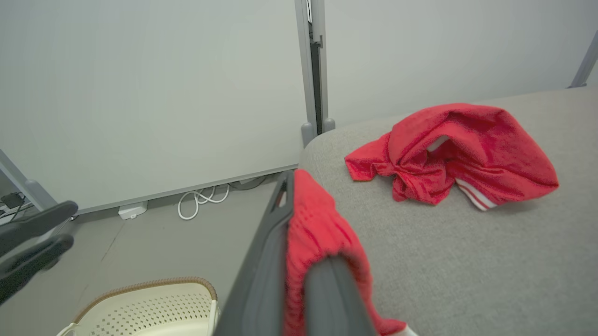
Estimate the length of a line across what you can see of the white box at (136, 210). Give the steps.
True size ≈ 9.9 cm
Endpoints: (119, 214), (146, 208)
Size in the image = sqrt((146 - 119)^2 + (214 - 208)^2) = 28 px
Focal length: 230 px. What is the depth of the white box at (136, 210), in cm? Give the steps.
Distance = focal length * true size / size in the image = 230 * 9.9 / 28 = 81.3 cm
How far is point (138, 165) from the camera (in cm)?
75.1
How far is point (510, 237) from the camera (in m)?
0.220
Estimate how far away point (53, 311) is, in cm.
57.8
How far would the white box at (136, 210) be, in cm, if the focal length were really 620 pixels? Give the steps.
Distance = focal length * true size / size in the image = 620 * 9.9 / 28 = 219.2 cm
